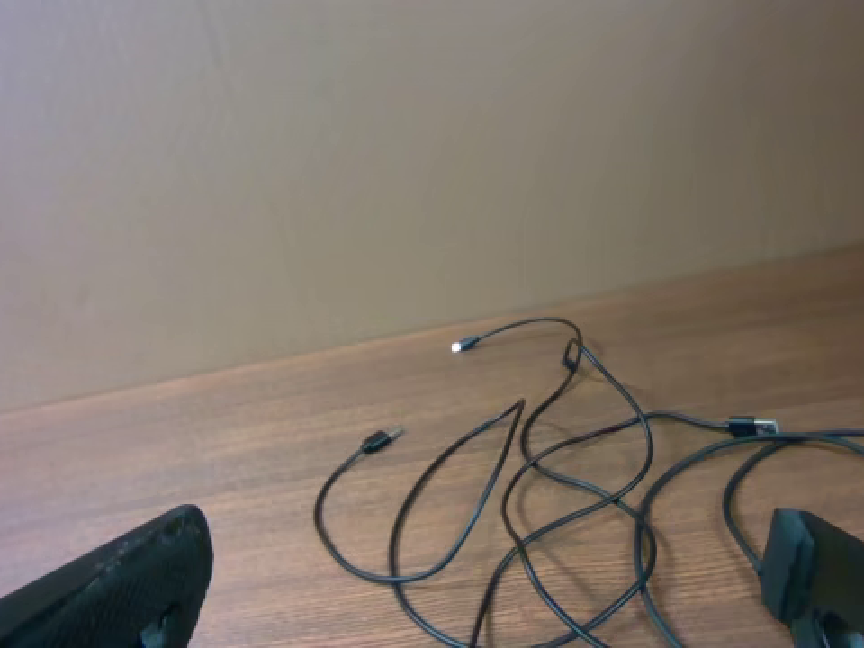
**Distance between end-effector fingertips and the small plug located at (380, 440)? Round it.**
0.38 metres

